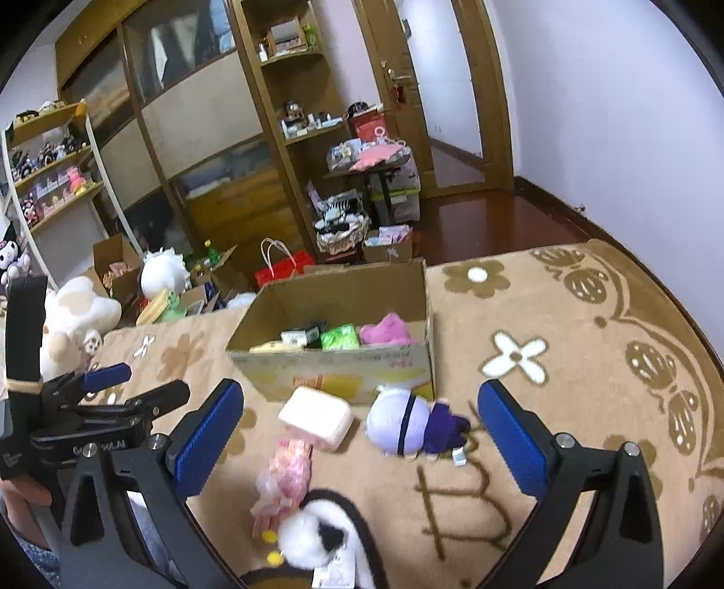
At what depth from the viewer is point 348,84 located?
139.2 cm

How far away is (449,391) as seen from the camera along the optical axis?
0.317m

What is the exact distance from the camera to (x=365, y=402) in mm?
333

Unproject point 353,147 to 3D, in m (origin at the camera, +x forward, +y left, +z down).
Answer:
(1.188, 0.035, -0.732)

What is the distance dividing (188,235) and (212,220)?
0.177m

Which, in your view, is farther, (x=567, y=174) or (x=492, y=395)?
(x=567, y=174)

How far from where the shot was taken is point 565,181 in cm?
125.5

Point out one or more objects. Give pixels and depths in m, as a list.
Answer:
- purple doll (407, 425): 0.257 m

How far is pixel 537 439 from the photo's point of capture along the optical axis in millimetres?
66

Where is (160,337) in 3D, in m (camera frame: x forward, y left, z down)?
(0.580, 0.517, 0.094)

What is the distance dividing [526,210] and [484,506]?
1.897m

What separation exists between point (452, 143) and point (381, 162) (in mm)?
1011

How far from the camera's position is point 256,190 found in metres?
1.361

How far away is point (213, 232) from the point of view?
1.483 meters

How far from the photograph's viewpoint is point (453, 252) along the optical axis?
1.375 meters

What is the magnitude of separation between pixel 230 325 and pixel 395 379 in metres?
0.410

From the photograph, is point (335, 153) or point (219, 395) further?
point (335, 153)

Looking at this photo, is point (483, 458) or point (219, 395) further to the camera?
point (483, 458)
